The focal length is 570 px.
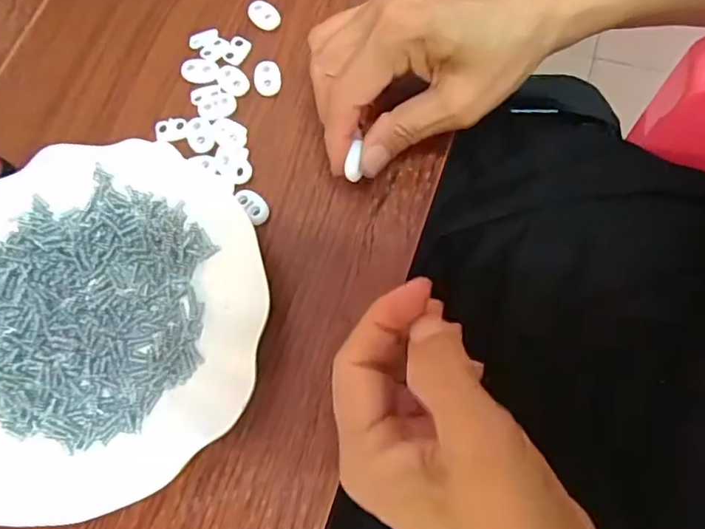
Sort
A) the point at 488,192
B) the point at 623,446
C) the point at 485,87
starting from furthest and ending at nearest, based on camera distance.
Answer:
the point at 488,192, the point at 623,446, the point at 485,87

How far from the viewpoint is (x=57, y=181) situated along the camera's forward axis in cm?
32.7

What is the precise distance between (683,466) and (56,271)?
395 millimetres

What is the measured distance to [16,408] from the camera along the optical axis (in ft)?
0.97

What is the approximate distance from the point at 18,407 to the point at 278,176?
0.568 feet

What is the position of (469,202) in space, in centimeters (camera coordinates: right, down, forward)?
(9.9, -5.2, 46.7)

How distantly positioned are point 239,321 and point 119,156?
11.9cm

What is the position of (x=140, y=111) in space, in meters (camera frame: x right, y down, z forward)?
(-0.129, -0.094, 0.357)

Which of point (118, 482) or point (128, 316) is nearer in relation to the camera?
point (118, 482)

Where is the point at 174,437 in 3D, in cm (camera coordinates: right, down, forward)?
(-8.2, 8.0, 27.5)

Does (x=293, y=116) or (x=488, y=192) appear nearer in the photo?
(x=293, y=116)

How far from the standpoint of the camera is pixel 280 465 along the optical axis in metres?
0.28

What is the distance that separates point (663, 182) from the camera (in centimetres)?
42.0

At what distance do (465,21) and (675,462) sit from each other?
31.0 cm

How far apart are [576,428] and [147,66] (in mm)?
374

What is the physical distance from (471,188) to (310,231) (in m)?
0.20

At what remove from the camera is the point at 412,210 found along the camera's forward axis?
1.025 feet

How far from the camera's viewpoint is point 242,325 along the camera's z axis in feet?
0.93

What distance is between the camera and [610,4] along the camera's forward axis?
0.27 m

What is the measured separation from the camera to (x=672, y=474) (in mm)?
358

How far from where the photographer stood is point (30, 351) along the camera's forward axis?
30.2 centimetres

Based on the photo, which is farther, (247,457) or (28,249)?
(28,249)

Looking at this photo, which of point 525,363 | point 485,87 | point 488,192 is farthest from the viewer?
point 488,192
